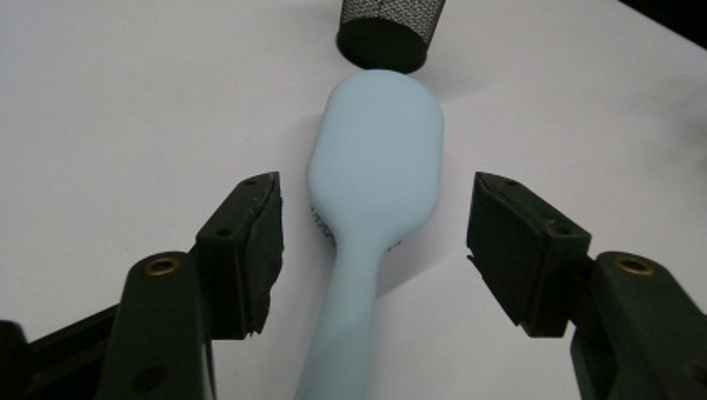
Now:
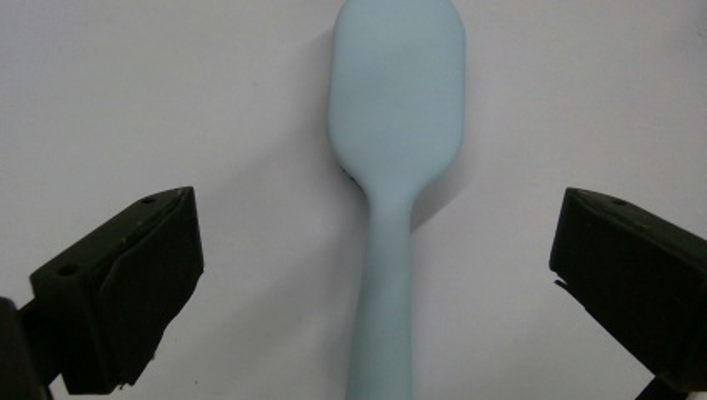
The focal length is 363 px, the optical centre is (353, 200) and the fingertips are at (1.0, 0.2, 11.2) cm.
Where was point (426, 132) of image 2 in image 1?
[402, 187]
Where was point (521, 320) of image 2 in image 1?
out of view
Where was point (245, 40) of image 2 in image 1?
[247, 108]
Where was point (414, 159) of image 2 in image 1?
[388, 209]
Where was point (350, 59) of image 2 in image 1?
[339, 119]
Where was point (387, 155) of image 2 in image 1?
[363, 202]
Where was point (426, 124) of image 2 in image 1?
[403, 180]
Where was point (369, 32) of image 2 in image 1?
[358, 101]
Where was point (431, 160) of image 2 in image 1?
[404, 214]
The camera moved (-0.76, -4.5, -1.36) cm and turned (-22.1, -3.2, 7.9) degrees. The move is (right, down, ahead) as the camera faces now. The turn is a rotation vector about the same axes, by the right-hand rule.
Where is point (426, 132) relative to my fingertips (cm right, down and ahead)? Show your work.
Match in image 1: (402, 187)
Lens distortion: small
Without the rotation = (402, 187) rotated by (22.1, 3.2, -7.9) degrees = (416, 28)
Shift in y = 28 - 132 = -104 px
Pixels from centre = 28 - 200 = -172 px
Depth = (focal length × move down - pixels from centre × move ahead) / shift = (363 × (-4.5) - (-172) × (-1.36)) / (-104) = (-1633.5 - 233.92) / (-104) = -1867.42 / (-104) = 18.0 cm
Right of the camera = (x - centre x) × depth / focal length = (426 - 353) × 18.0 / 363 = 3.6 cm
Down from the camera = (y - centre y) × depth / focal length = (132 - 200) × 18.0 / 363 = -3.4 cm
From the fingertips = (right, down, depth) - fingertips = (3.6, -3.4, 18.0) - (1.0, 0.2, 11.2) = (2.6, -3.6, 6.8) cm
Between the fingers? no
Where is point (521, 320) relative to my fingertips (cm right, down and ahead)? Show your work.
Match in image 1: out of view, so can't triangulate
Estimated depth ≈ 19.6 cm
Right of the camera = (x - centre x) × depth / focal length = (521 - 353) × 19.6 / 363 = 9.1 cm
Down from the camera = (y - centre y) × depth / focal length = (320 - 200) × 19.6 / 363 = 6.5 cm
From the fingertips = (right, down, depth) - fingertips = (9.1, 6.5, 19.6) - (1.0, 0.2, 11.2) = (8.1, 6.3, 8.4) cm
Between the fingers? no
